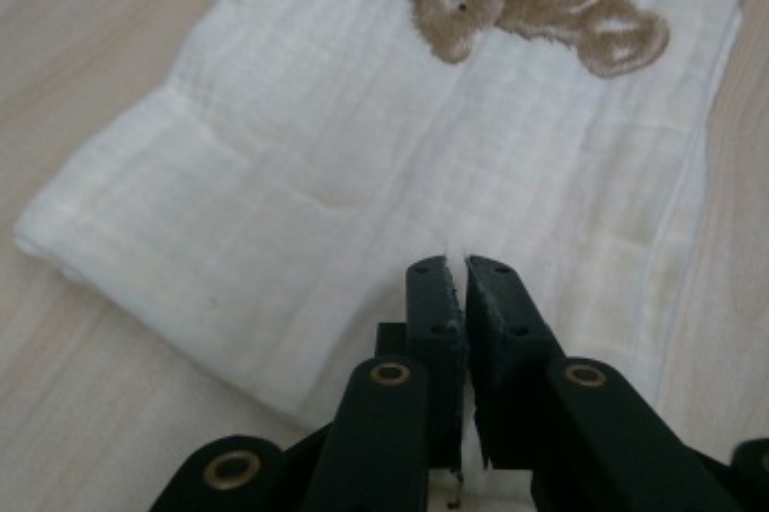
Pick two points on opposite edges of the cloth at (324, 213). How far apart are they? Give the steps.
Actual size ≈ 17.8 cm
Edge pixels: (23, 213), (698, 213)
Size in pixels = 698 − 23 = 675 px
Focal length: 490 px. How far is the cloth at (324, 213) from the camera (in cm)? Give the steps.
Distance from the camera = focal length × actual size ÷ size in pixels = 490 × 17.8 ÷ 675 = 12.9 cm
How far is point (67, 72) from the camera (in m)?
0.134
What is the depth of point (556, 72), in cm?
14.5
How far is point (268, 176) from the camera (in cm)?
12.9
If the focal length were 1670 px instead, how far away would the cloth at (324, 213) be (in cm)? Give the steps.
Distance from the camera = focal length × actual size ÷ size in pixels = 1670 × 17.8 ÷ 675 = 44.0 cm
